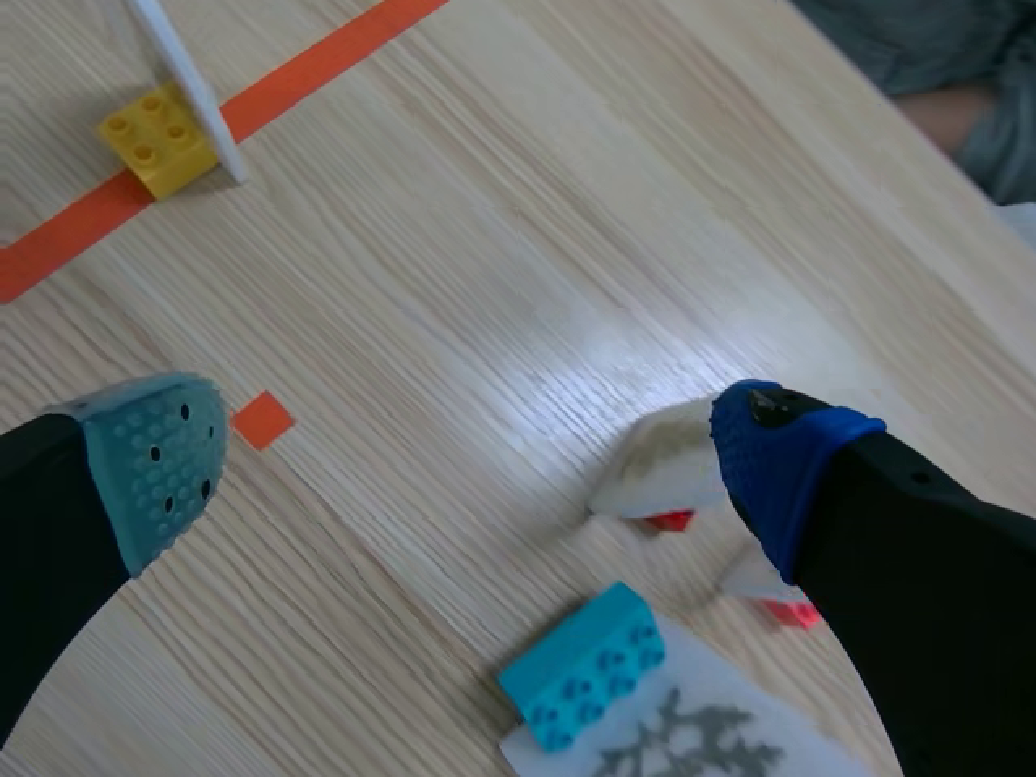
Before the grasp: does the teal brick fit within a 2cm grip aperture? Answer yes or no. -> no
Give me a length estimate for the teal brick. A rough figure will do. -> 6cm
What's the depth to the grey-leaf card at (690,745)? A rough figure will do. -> 23cm
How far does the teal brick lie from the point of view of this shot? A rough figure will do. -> 24cm
